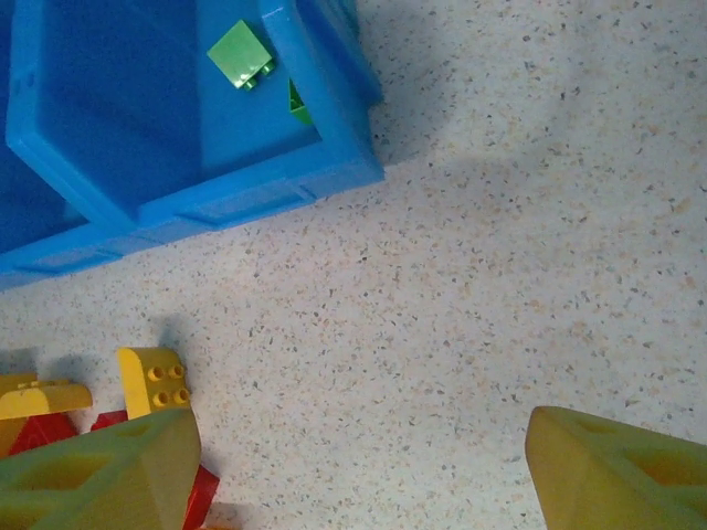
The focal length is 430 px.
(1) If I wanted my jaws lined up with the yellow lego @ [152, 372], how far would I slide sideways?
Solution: That's 0.125 m to the left.
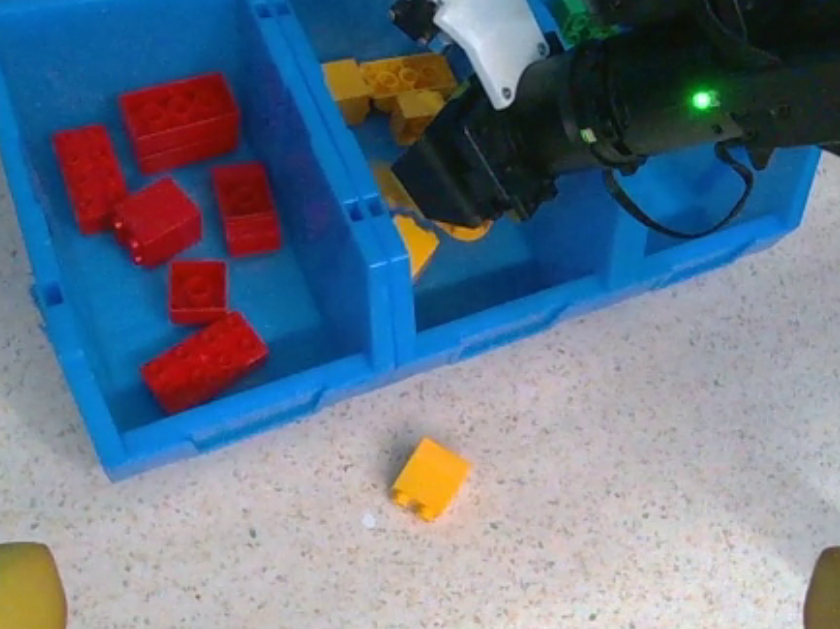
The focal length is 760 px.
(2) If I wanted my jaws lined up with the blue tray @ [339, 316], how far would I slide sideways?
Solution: That's 0.052 m to the left.
